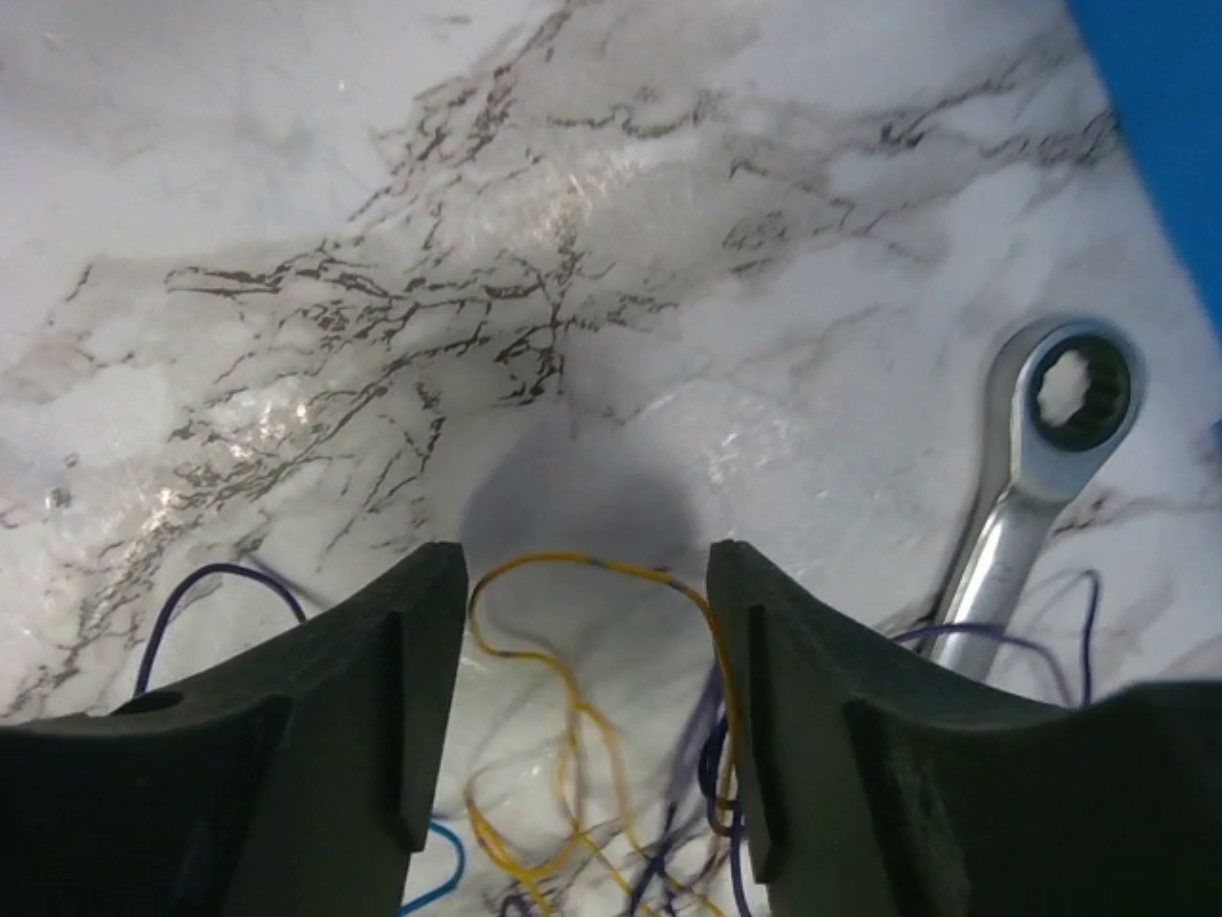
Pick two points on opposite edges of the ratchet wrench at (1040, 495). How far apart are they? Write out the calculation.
Real size ≈ 6.8 cm
Opposite edges: (1015, 609), (1079, 320)
Size in pixels = √((1079 - 1015)² + (609 - 320)²) = 296 px
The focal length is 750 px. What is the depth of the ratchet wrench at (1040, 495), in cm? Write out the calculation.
Depth = focal length × real size / size in pixels = 750 × 6.8 / 296 = 17.2 cm
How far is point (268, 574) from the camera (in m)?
0.157
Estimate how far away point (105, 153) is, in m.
0.137
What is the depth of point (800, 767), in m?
0.083
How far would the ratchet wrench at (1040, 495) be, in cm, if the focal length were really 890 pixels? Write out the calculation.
Depth = focal length × real size / size in pixels = 890 × 6.8 / 296 = 20.4 cm
